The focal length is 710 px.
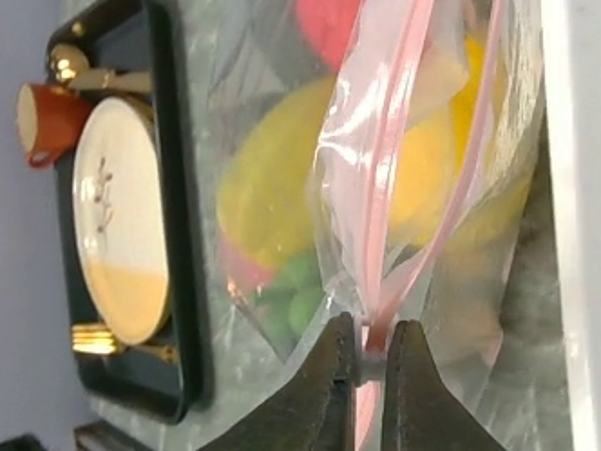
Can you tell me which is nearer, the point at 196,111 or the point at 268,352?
the point at 268,352

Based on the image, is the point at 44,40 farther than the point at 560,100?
Yes

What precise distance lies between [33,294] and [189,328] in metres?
0.303

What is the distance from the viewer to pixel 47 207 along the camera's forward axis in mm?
789

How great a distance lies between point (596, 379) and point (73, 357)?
709 millimetres

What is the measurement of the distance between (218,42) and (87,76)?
22.2 centimetres

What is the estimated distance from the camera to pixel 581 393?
183 mm

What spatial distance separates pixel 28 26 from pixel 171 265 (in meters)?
0.381

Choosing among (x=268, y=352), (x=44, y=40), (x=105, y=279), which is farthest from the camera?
(x=44, y=40)

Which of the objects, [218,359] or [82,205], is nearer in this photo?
[218,359]

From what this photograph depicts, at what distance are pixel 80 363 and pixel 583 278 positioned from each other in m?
0.631

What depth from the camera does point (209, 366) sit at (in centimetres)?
55.3

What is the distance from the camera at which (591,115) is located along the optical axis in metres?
0.184

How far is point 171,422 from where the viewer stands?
22.39 inches

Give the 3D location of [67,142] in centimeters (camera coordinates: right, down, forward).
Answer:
(-21.1, -7.6, 69.1)

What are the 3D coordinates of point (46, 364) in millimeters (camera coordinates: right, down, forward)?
(-265, 148, 787)

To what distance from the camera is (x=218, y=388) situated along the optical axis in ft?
1.782

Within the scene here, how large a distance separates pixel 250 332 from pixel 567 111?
0.348 metres

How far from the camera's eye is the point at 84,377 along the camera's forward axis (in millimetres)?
722

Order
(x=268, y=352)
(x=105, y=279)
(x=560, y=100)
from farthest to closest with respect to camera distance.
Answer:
(x=105, y=279), (x=268, y=352), (x=560, y=100)

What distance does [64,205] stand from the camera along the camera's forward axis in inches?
29.33

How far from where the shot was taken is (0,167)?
0.766m

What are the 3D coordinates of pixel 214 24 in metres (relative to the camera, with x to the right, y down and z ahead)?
(-0.058, -0.138, 0.506)
